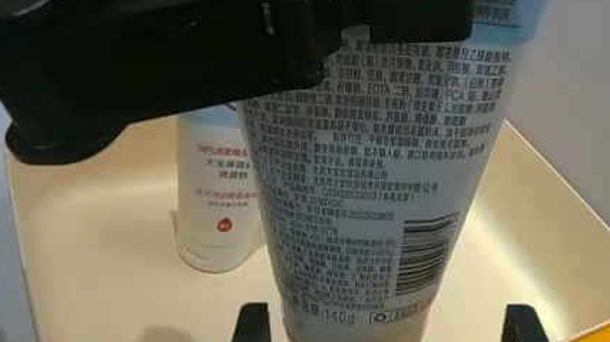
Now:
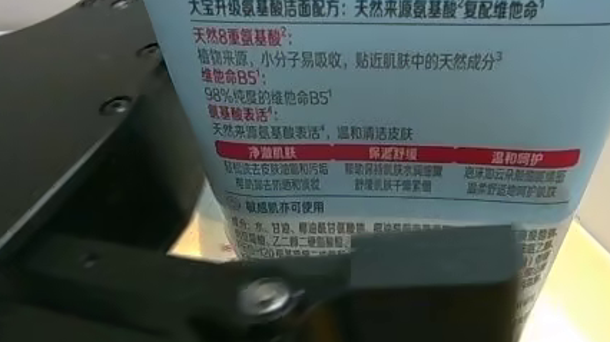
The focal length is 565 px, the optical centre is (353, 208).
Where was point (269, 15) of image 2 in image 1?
out of view
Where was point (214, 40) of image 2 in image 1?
out of view
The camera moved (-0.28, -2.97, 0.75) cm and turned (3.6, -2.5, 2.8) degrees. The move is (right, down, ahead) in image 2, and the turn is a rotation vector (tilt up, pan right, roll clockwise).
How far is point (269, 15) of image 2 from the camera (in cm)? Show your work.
In image 1: out of view, so can't triangulate
Estimated depth ≈ 6.8 cm
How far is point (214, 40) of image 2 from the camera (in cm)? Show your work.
In image 1: out of view, so can't triangulate
Estimated depth ≈ 7.1 cm
